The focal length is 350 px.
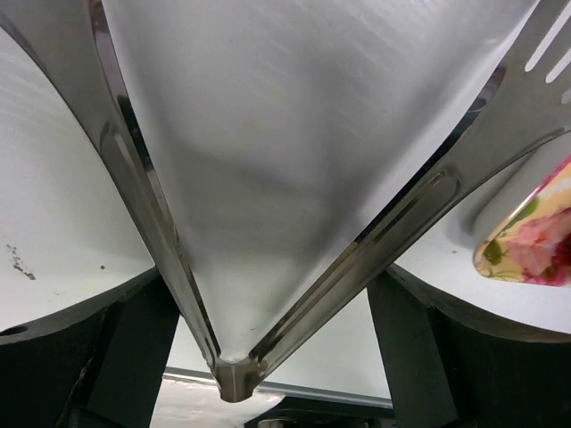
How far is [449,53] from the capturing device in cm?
10.1

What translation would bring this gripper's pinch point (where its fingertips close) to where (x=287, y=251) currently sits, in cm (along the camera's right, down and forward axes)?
(0.5, -0.3, 0.8)

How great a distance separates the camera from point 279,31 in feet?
0.300

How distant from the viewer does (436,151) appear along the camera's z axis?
4.96 inches

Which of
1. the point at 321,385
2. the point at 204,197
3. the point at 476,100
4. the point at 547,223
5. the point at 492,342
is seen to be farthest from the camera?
the point at 321,385

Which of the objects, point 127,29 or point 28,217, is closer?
point 127,29

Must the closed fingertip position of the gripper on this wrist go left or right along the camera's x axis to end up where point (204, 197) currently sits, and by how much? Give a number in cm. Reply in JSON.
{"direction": "left", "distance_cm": 2.5}

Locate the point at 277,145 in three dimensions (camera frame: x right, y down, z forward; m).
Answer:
(-0.003, -0.023, 0.117)

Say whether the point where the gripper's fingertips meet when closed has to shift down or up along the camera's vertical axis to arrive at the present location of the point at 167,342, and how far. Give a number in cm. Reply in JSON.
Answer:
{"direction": "down", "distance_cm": 2.7}

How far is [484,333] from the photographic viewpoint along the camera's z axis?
0.067m

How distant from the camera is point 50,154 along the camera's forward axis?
110 mm

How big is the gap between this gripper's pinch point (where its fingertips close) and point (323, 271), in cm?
3.2

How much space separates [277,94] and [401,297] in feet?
0.233

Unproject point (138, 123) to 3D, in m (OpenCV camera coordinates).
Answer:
(-0.045, -0.028, 0.106)

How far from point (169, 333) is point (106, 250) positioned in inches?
1.74

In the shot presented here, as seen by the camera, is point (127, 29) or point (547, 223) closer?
point (127, 29)

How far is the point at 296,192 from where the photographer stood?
0.133 m

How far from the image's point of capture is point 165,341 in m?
0.127

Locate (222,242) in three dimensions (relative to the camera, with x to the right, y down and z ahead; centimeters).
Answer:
(-2.7, 1.1, 14.8)

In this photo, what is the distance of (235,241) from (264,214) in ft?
0.064

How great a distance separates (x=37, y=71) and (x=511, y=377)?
12.5 centimetres

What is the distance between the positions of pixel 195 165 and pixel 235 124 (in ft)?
0.069

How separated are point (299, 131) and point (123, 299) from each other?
0.072 m

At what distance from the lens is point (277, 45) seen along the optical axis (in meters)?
0.094

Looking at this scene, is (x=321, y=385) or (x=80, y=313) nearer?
(x=80, y=313)

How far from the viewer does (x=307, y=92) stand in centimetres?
10.5

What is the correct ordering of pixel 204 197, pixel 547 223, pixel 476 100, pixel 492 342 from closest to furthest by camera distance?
pixel 492 342 < pixel 476 100 < pixel 204 197 < pixel 547 223
